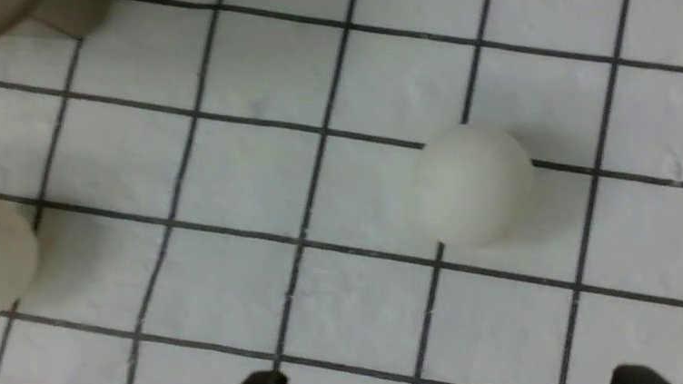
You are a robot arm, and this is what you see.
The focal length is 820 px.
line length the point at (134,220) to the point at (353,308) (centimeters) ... 8.4
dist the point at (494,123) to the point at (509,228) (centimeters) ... 4.4
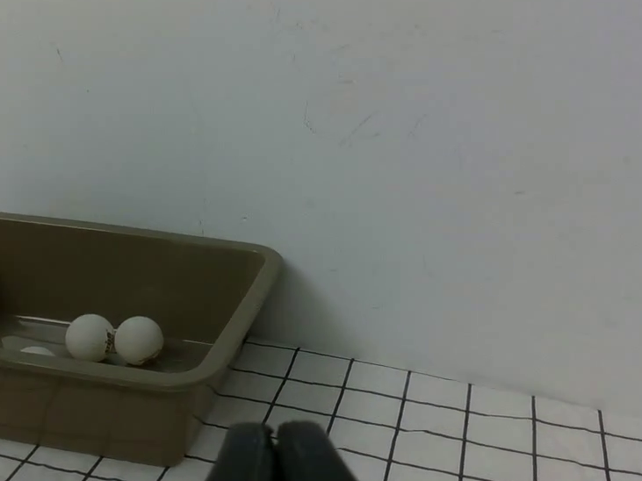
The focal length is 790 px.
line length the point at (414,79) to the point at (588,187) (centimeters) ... 14.3
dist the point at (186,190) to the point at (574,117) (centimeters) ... 30.9
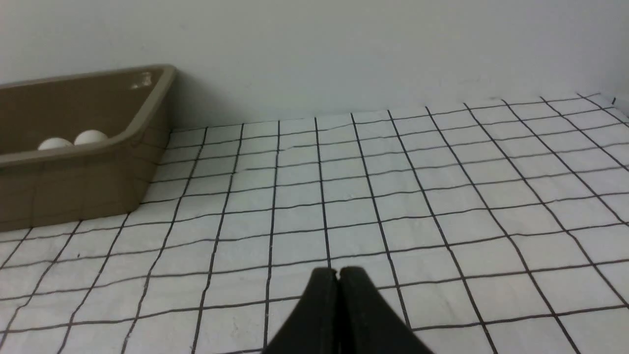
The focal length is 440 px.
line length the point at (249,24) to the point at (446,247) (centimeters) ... 35.0
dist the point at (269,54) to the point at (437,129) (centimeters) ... 22.3
